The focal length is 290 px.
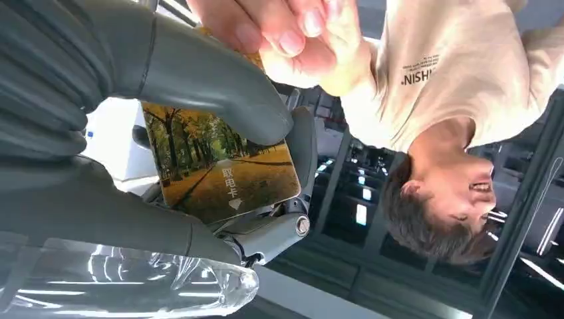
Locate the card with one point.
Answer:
(222, 169)

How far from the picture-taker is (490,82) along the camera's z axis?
0.61m
